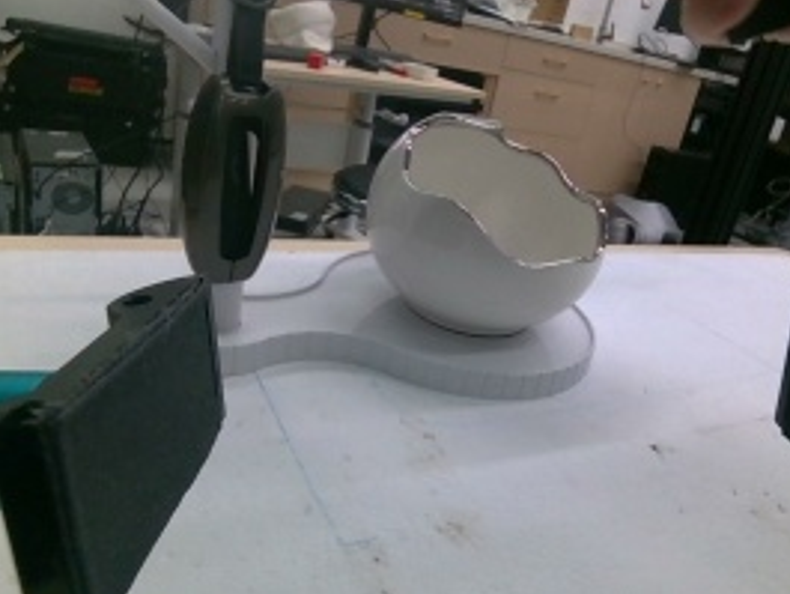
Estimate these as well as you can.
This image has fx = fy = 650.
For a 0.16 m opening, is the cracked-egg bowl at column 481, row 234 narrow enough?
Yes
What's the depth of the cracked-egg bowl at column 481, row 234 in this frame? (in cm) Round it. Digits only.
31
